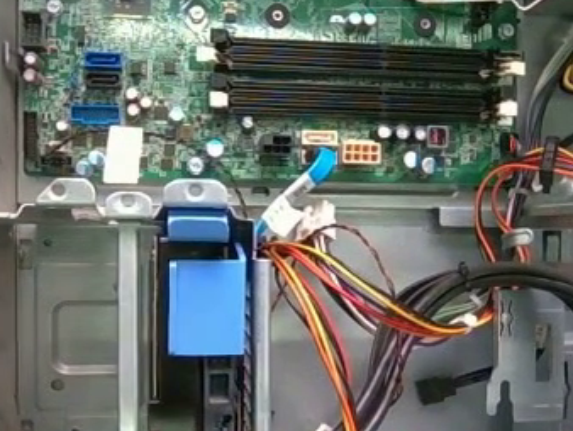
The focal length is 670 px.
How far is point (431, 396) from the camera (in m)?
0.350
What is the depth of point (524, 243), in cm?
30.8
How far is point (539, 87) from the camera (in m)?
0.338
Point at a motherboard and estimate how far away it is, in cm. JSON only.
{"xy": [219, 4], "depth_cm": 31.9}
